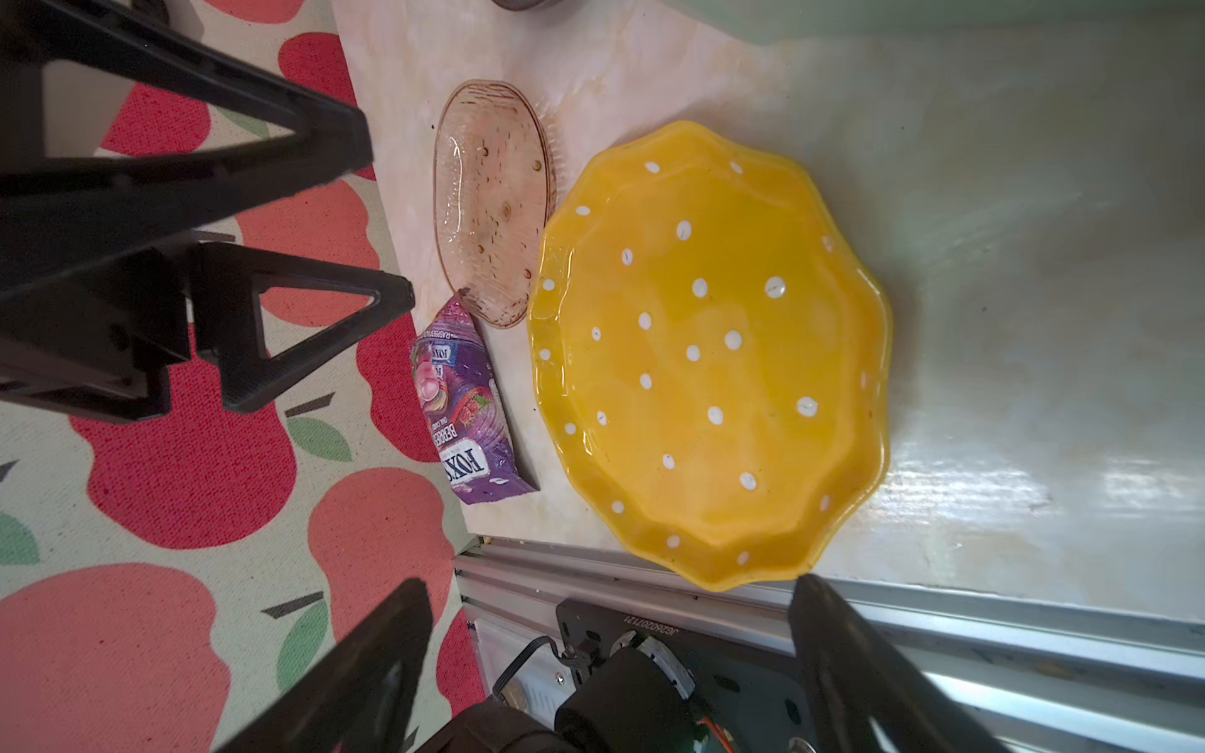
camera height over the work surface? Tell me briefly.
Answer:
The camera is at 17.6 cm.
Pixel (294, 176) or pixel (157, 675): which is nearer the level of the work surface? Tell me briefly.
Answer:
Pixel (294, 176) is lower.
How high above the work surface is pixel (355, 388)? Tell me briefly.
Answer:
Its height is 5.4 cm.
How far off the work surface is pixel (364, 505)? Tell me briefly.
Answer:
It's 7.3 cm up.
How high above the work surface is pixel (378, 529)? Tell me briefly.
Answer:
It's 6.5 cm up.
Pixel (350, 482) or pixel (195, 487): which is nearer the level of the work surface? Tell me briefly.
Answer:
Pixel (350, 482) is lower.
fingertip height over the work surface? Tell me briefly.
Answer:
The drop is 12.0 cm.
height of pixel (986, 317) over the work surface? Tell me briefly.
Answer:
It's 0.0 cm up.
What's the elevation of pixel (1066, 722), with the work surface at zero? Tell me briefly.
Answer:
It's 0.0 cm up.
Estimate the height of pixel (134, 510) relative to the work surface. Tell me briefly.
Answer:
It's 22.8 cm up.
